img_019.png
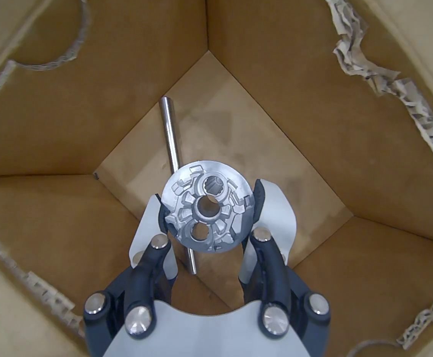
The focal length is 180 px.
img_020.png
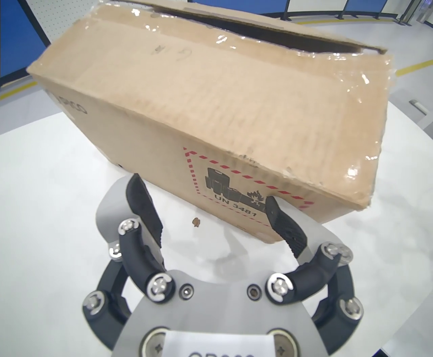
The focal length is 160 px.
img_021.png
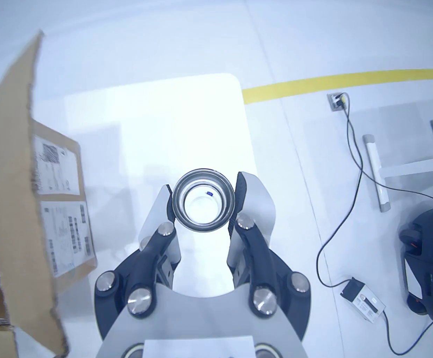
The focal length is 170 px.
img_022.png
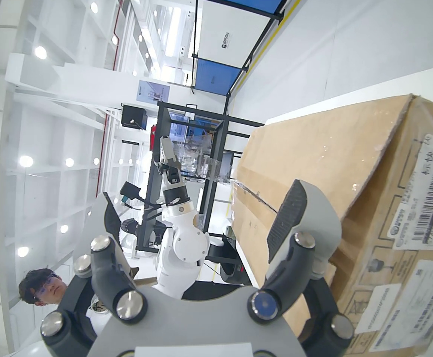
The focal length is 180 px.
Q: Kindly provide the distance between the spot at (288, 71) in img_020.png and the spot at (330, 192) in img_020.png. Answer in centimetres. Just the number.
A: 9.8
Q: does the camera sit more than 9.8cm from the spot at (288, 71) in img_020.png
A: Yes.
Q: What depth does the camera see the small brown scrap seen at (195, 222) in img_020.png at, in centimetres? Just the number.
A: 23.5
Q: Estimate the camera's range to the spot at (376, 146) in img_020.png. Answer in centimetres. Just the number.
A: 9.5
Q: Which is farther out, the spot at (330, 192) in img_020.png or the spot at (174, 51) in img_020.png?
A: spot at (174, 51) in img_020.png
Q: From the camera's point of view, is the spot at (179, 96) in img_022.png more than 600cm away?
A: No.
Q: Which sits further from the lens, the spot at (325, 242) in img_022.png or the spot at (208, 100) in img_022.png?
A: spot at (208, 100) in img_022.png
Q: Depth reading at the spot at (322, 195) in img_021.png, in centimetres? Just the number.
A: 100.3
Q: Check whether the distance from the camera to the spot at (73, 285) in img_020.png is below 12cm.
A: No.
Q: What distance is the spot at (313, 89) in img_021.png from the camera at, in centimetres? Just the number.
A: 108.4
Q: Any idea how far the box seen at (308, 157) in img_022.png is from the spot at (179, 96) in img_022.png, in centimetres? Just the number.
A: 459.7
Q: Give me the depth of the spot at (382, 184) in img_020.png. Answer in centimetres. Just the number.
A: 26.6
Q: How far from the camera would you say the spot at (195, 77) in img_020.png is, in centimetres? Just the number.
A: 12.0
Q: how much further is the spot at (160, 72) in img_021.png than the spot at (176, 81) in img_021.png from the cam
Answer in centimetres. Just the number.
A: 62.6
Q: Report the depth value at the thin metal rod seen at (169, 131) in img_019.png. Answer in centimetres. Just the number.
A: 22.7
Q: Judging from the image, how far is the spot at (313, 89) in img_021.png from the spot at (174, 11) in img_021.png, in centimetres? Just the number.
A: 103.5
